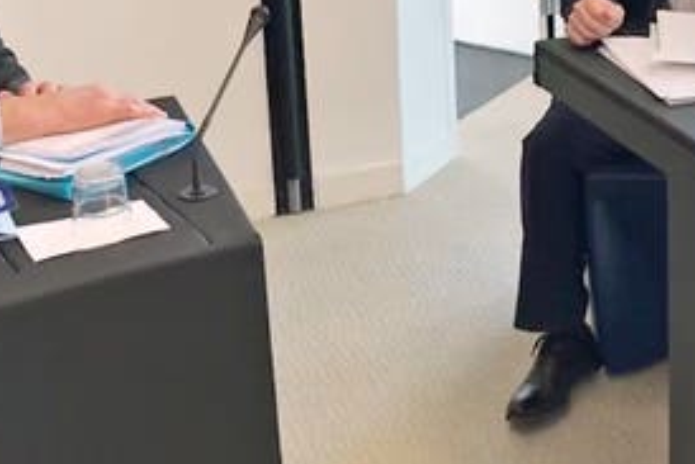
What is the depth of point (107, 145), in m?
1.869
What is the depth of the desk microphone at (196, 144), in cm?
177.6
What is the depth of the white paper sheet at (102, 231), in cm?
167.5
